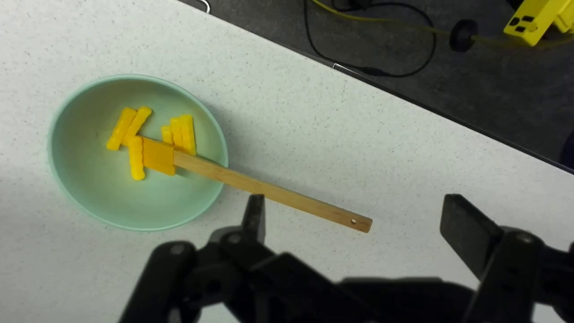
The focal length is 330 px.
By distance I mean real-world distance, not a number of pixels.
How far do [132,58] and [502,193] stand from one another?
1.783 feet

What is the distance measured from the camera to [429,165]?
470 mm

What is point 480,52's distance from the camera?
1.225 meters

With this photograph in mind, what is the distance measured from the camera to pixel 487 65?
49.15 inches

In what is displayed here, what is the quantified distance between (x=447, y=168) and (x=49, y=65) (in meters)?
0.504

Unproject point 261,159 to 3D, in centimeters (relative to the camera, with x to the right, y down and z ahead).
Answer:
(-3.4, -0.2, 42.7)

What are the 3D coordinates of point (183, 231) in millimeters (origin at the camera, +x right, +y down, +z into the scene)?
(-142, 95, 447)

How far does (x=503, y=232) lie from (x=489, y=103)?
1.415m

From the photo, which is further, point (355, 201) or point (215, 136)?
point (355, 201)

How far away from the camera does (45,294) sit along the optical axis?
44.2 centimetres

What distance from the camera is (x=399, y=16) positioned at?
1121 mm

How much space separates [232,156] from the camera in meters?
0.415

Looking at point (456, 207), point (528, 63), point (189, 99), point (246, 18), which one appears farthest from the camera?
point (528, 63)

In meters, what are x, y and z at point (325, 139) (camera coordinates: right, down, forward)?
(0.049, -0.029, 0.432)

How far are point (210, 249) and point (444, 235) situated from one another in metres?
0.111

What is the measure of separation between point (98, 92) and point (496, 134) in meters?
1.503

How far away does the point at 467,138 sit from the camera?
0.458m

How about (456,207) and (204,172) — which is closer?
(456,207)

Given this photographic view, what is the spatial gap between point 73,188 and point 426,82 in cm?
123.2

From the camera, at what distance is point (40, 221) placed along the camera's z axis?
401mm

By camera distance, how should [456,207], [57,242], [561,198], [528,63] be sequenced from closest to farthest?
[456,207]
[57,242]
[561,198]
[528,63]

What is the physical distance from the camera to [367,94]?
0.414 m

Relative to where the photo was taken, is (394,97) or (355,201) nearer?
(394,97)
